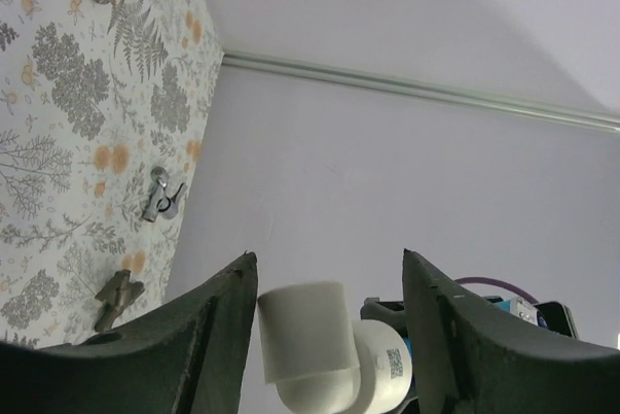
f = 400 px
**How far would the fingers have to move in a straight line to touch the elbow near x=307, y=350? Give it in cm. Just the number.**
3.1

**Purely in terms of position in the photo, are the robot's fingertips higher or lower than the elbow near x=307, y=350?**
higher

